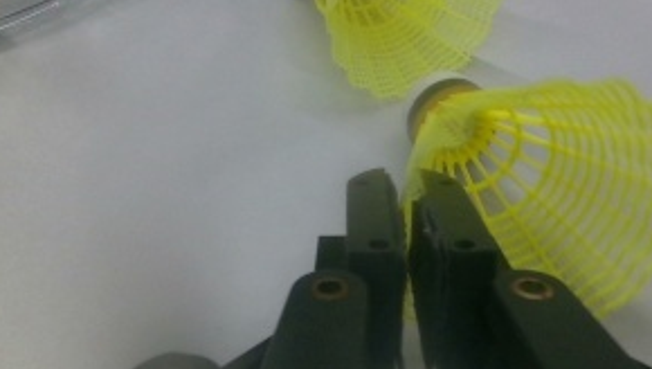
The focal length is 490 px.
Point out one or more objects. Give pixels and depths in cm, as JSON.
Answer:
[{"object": "yellow shuttlecock", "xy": [565, 190], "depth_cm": 13.1}]

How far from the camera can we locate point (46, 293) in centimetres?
14.5

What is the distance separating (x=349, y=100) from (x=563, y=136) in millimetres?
75

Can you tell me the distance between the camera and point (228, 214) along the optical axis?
15.3 centimetres

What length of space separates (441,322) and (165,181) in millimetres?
117

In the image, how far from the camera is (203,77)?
0.196 m

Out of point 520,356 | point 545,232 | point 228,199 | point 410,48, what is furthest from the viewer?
point 410,48

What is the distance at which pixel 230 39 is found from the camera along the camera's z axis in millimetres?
209

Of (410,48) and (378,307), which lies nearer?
(378,307)

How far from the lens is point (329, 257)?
0.272 ft

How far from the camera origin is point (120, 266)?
0.147 meters

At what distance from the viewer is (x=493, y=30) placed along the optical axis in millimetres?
194

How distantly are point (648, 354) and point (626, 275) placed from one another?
0.020m

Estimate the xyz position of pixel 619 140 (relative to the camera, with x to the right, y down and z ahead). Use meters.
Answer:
(0.080, -0.012, 0.127)

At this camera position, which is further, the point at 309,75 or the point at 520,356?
the point at 309,75

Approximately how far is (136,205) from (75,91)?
0.071 metres

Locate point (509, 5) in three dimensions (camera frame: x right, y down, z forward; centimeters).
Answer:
(7.8, -7.6, 20.2)

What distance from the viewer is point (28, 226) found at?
161 mm
